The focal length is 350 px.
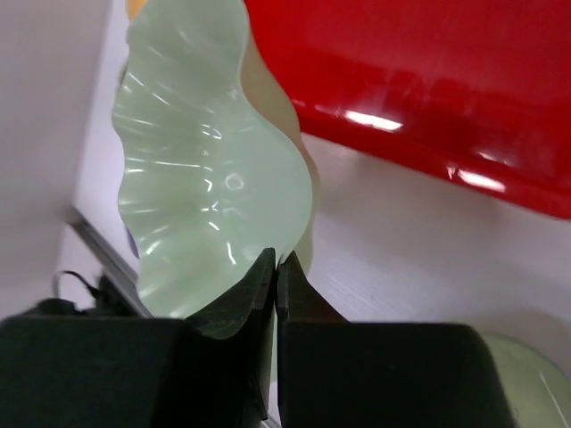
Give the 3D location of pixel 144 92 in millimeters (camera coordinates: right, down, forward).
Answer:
(-91, -73, 213)

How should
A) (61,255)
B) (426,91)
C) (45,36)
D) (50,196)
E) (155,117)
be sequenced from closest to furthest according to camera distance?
(155,117) → (426,91) → (45,36) → (50,196) → (61,255)

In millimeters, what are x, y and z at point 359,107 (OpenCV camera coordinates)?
(62, -99, 331)

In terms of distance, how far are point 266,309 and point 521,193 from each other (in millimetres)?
170

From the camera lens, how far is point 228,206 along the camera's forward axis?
22.0 cm

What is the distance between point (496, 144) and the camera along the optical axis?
0.854 feet

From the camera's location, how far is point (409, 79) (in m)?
0.302

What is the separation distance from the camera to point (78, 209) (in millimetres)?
744

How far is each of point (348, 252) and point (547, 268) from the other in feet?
0.518

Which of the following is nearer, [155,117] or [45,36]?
[155,117]

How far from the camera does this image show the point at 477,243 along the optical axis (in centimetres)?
27.0

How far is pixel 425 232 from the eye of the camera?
0.968 feet

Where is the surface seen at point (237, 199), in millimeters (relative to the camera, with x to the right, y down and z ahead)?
(-34, -7, 215)

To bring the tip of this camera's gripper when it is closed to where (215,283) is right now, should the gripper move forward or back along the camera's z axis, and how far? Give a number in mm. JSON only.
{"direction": "forward", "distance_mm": 62}

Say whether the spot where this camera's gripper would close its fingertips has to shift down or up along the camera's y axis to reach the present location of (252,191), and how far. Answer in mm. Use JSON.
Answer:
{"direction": "up", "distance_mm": 31}

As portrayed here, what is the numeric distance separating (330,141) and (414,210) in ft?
0.325

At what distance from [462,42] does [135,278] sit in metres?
0.569

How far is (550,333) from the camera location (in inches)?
9.52

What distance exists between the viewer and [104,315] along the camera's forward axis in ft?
1.863

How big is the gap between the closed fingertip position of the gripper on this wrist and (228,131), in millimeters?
102

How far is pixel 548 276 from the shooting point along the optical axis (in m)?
0.243

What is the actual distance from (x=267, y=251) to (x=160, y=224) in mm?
115

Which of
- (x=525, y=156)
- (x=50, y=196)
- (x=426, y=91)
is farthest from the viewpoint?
(x=50, y=196)

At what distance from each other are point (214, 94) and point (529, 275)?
0.820 ft

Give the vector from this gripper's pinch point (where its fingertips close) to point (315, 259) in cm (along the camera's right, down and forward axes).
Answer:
(2.8, 3.0, 21.3)

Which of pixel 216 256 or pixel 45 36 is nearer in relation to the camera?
pixel 216 256

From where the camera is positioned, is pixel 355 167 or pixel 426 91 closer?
pixel 426 91
